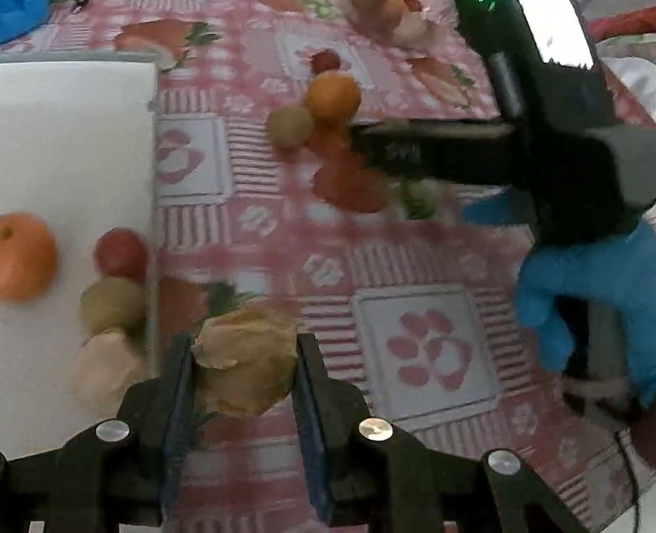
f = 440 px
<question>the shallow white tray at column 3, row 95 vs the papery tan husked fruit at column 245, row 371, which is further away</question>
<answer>The shallow white tray.</answer>
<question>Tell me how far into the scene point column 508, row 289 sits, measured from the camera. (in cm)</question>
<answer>25 cm.</answer>
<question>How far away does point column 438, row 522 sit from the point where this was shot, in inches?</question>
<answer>2 in.</answer>
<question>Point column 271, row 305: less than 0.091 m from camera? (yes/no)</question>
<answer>No.</answer>
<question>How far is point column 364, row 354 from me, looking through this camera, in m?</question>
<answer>0.20 m.</answer>
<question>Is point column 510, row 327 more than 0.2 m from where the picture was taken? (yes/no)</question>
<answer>Yes.</answer>
